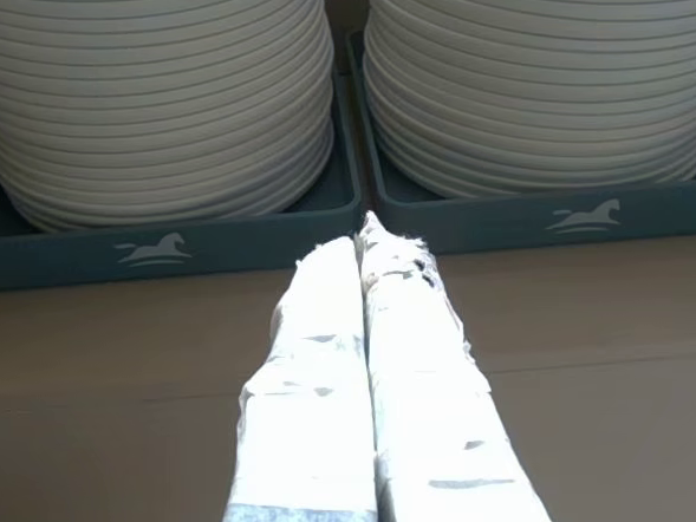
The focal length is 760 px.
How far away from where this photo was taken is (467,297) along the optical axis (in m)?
0.430

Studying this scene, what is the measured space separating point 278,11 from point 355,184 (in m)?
0.105

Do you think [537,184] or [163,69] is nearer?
[163,69]

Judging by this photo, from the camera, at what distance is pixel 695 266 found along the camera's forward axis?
0.442m

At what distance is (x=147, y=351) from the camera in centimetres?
40.5

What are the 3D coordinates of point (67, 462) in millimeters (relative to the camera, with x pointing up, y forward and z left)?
(-115, 417, 160)

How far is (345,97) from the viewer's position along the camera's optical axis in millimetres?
534

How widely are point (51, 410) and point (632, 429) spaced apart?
32.3 centimetres

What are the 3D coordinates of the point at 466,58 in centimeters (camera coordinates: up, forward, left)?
(10.7, 41.2, -6.1)

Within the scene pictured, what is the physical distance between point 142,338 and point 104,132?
0.370 ft

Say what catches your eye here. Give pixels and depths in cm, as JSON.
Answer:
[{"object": "stacked white plates", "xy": [154, 49], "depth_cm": 37.7}]

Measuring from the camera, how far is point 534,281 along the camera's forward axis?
43.7 centimetres

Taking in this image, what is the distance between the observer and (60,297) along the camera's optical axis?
1.440ft

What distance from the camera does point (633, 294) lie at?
0.428 meters

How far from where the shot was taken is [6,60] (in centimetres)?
37.7

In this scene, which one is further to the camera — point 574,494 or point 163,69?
point 574,494

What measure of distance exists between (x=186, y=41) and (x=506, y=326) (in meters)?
0.223
